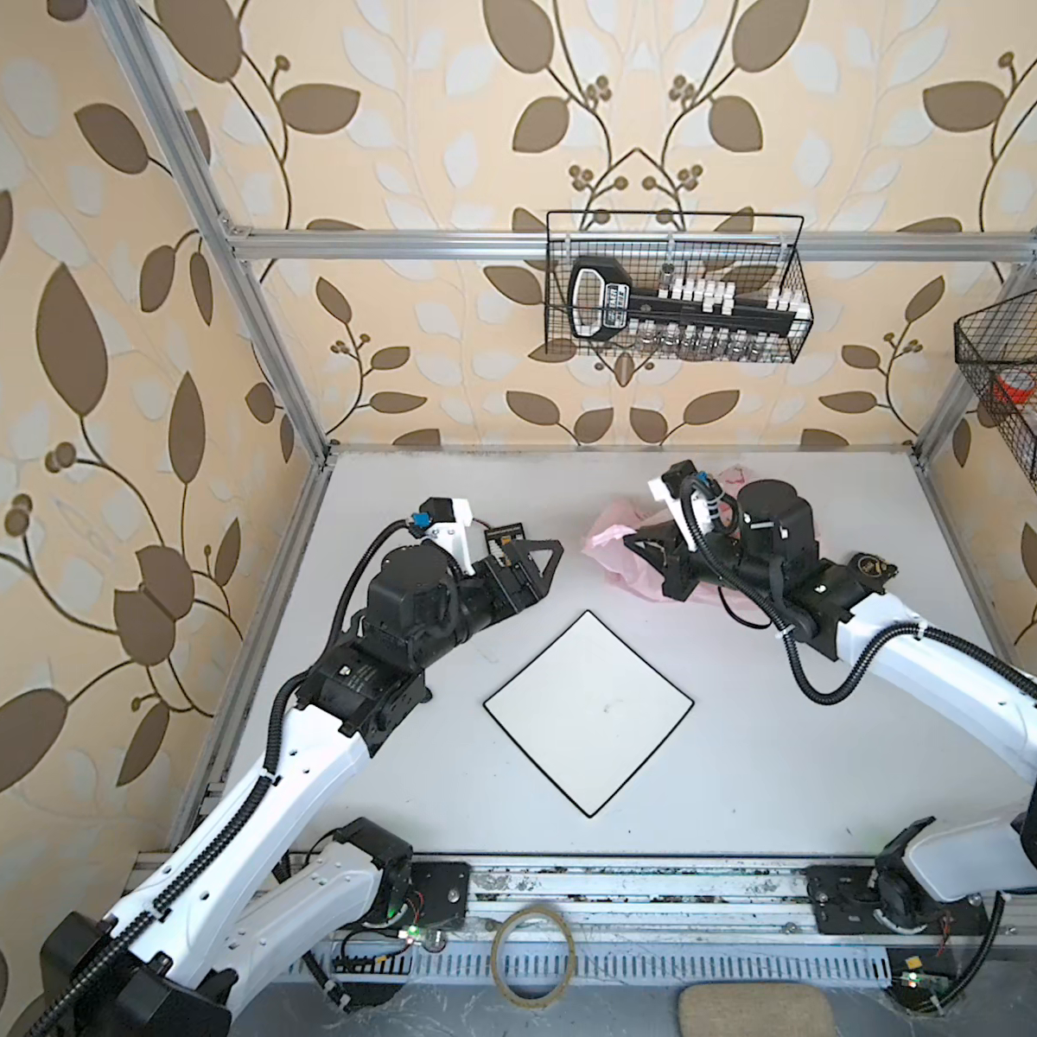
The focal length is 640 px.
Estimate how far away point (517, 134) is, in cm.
83.7
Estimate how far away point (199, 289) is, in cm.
90.5
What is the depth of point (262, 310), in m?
1.029
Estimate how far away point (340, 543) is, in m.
1.100
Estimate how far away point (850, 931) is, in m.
0.729
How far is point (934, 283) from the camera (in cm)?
99.7
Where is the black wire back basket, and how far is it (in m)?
(630, 288), 0.840 m
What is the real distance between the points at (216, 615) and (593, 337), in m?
0.697
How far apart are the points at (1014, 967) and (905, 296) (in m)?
0.905
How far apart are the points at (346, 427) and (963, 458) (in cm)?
116.4
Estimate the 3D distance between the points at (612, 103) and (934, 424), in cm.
81.7
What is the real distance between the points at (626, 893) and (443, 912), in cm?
21.7
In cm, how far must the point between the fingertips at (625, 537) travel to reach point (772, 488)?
20.6
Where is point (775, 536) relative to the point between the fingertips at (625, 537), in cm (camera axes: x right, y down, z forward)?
13.2, -0.8, -16.9
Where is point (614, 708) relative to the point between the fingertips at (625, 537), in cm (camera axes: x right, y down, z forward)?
-0.6, 24.5, 12.5
